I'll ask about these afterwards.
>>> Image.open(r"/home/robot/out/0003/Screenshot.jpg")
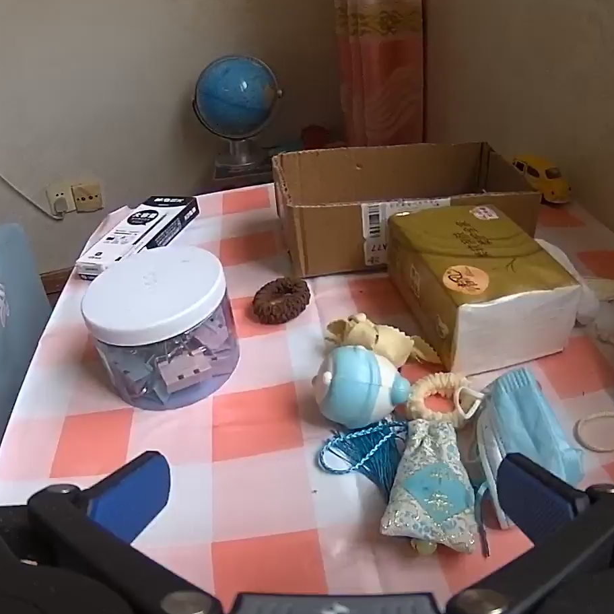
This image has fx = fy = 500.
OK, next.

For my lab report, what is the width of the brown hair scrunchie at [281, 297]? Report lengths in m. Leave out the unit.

0.048

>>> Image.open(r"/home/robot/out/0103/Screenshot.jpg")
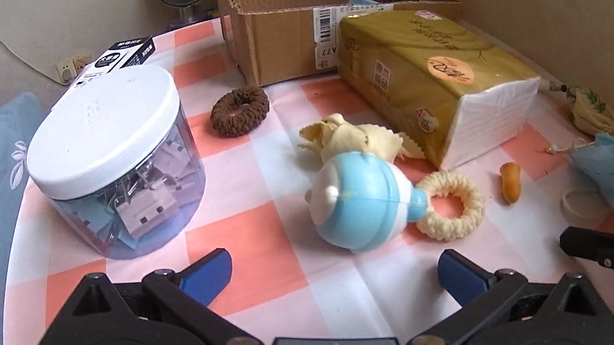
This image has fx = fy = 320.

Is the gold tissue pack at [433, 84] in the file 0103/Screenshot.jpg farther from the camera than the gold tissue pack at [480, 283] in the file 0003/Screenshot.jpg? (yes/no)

No

